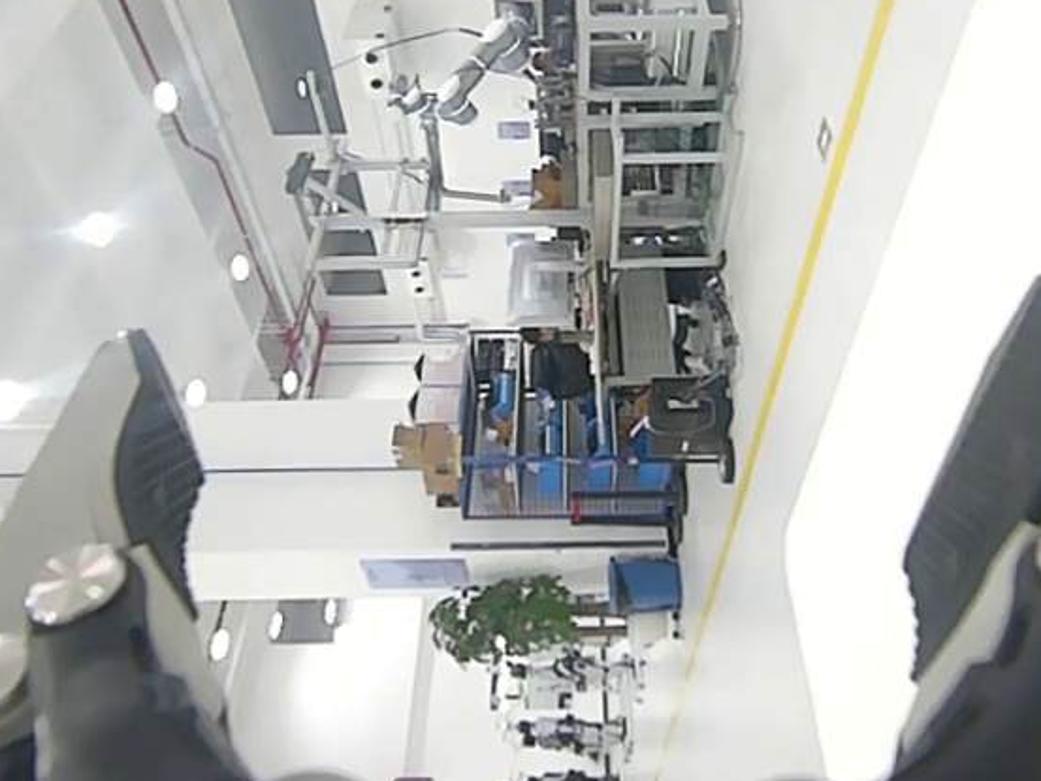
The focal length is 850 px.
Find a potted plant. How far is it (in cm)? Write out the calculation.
Position in the image: (518, 612)
Opposite edges: (434, 634), (572, 603)
Apparent size = sqrt((572 - 434)**2 + (634 - 603)**2) = 141 px
Physical size ~ 108.1 cm
Distance = focal length * physical size / apparent size = 850 * 108.1 / 141 = 651.7 cm
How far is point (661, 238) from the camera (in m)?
4.813
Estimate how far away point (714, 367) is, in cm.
452.9
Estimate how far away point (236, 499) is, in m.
6.173
